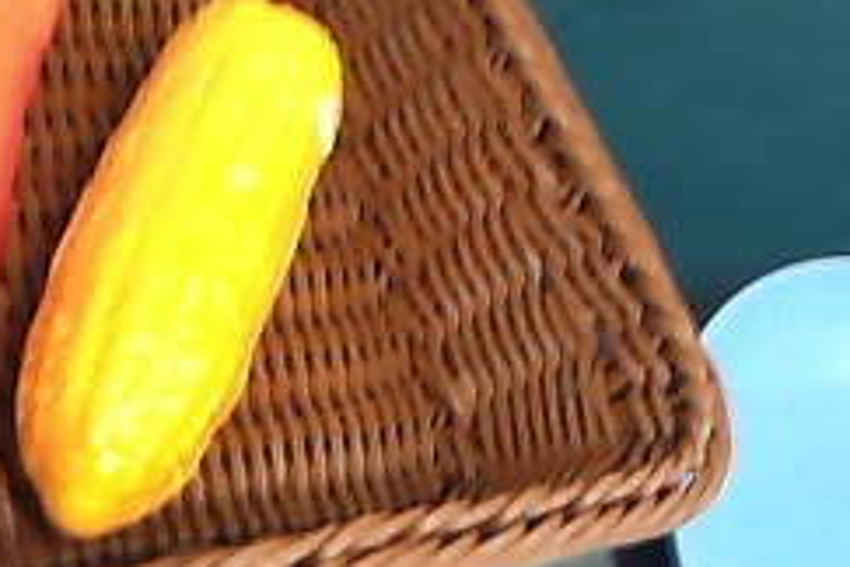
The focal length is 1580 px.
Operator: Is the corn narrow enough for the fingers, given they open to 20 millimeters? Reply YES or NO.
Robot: NO.
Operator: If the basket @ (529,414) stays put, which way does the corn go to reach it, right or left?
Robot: Right.
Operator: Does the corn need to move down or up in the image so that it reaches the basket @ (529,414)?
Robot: Down.
